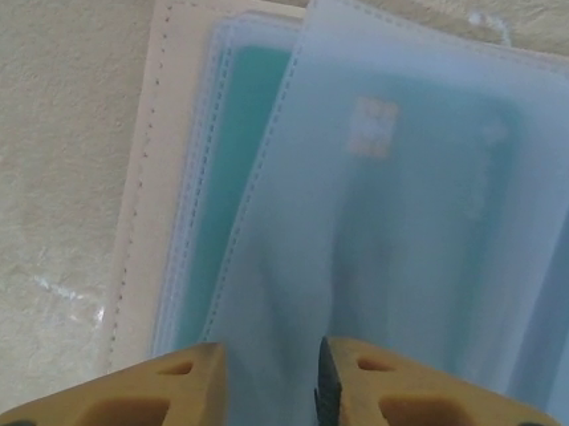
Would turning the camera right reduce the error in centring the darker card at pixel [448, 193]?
yes
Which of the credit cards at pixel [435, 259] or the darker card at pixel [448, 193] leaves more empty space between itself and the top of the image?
the credit cards
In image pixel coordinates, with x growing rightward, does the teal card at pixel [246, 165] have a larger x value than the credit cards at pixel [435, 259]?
no
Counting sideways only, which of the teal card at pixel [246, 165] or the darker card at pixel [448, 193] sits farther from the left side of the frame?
the darker card
